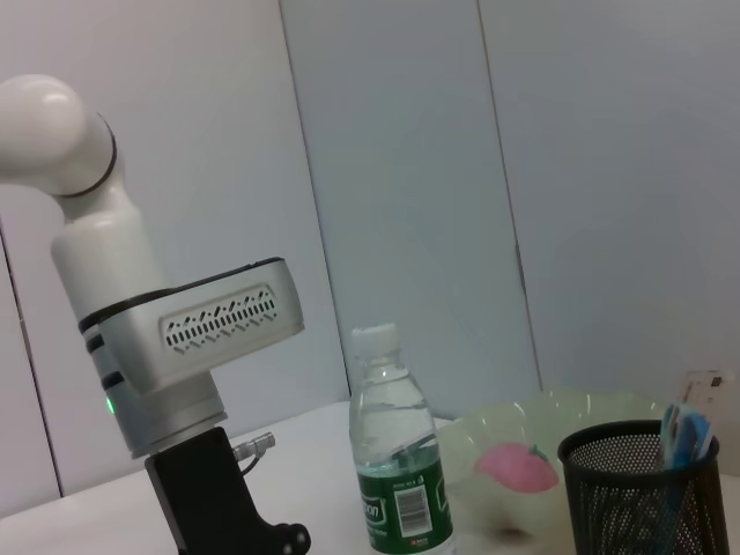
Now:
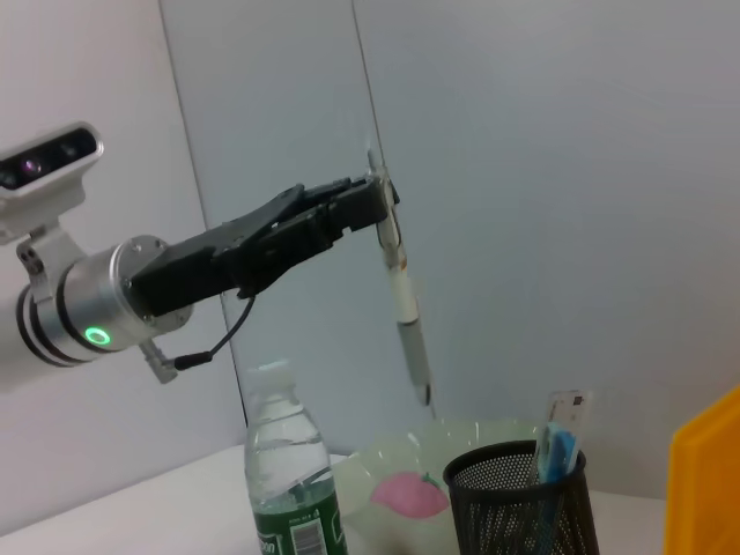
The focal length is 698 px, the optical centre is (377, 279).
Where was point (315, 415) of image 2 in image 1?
[420, 381]
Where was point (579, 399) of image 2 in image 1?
[718, 380]
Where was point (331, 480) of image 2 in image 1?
[435, 447]
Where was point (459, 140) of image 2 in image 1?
[581, 93]
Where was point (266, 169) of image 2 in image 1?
[373, 128]
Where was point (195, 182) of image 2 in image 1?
[304, 141]
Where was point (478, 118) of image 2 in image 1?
[603, 69]
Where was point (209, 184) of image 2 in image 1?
[317, 144]
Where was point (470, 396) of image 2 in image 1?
[582, 367]
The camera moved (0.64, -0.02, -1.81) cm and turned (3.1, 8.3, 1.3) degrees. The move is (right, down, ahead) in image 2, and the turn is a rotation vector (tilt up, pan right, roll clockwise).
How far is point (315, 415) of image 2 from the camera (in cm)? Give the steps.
Match in image 1: (420, 381)
Lens distortion: small
Without the rotation = (420, 381) rotated by (-3.1, -8.3, -1.3) degrees = (321, 420)
Parallax in x = 321 - 315 = 6 px, too small to triangulate
Depth: about 90.8 cm
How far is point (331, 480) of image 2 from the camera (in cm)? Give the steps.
Match in image 1: (435, 447)
Lens distortion: small
Without the rotation = (435, 447) rotated by (-3.1, -8.3, -1.3) degrees = (338, 487)
Parallax in x = 338 - 331 = 7 px, too small to triangulate
Depth: about 49.5 cm
